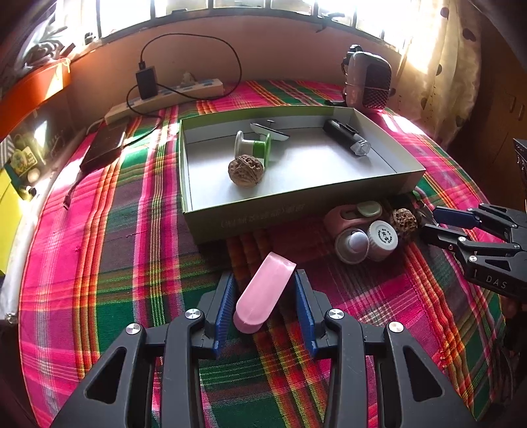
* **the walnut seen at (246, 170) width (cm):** 3
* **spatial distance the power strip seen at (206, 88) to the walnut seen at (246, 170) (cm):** 29
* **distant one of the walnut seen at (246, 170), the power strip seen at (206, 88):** power strip
